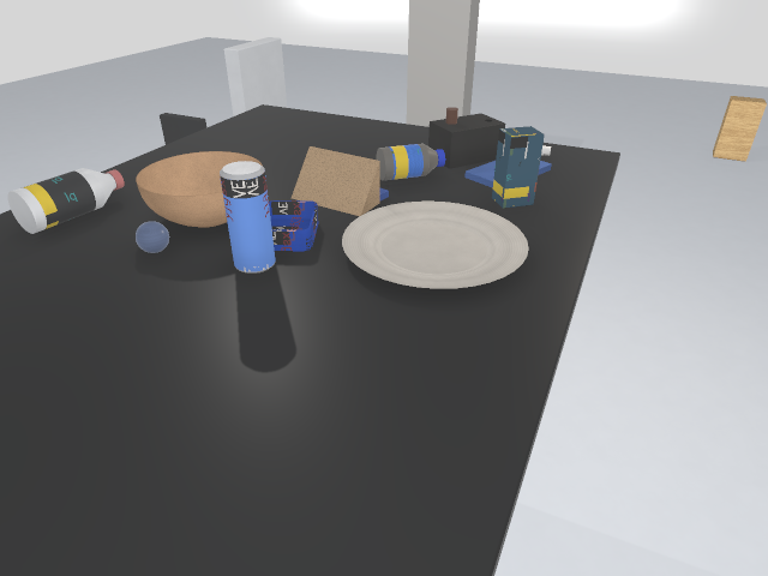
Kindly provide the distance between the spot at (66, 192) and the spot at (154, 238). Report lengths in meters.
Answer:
0.189m
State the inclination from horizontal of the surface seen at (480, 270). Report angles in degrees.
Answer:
14 degrees
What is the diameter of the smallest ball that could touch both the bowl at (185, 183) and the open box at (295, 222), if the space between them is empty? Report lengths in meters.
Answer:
0.015m
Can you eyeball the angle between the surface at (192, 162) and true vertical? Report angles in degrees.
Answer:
8 degrees
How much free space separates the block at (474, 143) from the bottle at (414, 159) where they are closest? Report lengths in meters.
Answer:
0.021m
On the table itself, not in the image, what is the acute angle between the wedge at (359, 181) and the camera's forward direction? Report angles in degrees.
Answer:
60 degrees
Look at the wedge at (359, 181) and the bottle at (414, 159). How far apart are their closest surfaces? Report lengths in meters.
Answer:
0.067m
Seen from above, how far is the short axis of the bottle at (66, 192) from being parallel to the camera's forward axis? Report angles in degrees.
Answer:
57 degrees
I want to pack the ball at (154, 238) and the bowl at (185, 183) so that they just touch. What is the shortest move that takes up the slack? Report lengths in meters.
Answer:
0.017m
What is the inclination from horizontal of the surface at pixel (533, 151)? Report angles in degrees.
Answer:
90 degrees
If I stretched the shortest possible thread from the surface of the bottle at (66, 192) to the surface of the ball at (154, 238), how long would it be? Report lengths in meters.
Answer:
0.144m
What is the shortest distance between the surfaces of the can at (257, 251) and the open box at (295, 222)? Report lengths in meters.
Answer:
0.012m
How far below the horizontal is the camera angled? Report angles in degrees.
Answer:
33 degrees
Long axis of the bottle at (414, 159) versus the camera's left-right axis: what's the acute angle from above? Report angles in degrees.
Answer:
17 degrees
